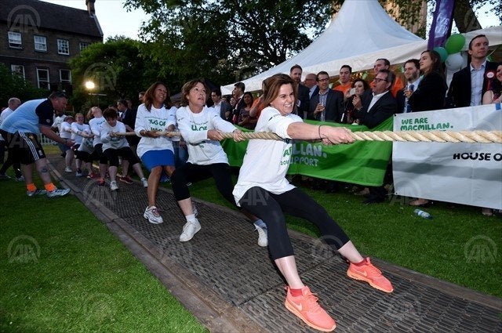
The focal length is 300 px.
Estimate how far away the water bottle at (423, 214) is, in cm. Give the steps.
Edges: (413, 210), (431, 217)
Physical span ≈ 27.3 cm
Span in pixels = √((431 − 413)² + (217 − 210)²) = 19 px
Depth = focal length × physical span / span in pixels = 300 × 27.3 / 19 = 431.1 cm
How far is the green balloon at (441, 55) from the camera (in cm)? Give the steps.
Edges: (435, 47), (445, 61)
Physical span ≈ 34.9 cm
Span in pixels = √((445 − 435)² + (61 − 47)²) = 17 px
Depth = focal length × physical span / span in pixels = 300 × 34.9 / 17 = 615.9 cm
